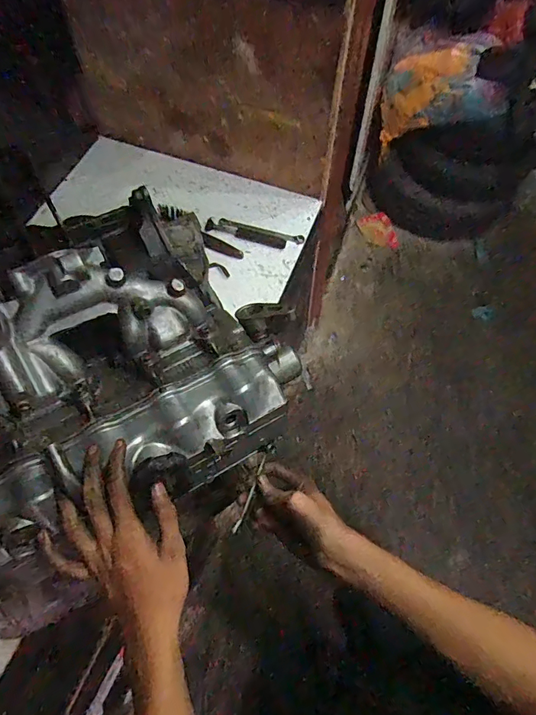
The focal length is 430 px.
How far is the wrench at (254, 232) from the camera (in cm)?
91.4
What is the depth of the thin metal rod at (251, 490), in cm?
49.6
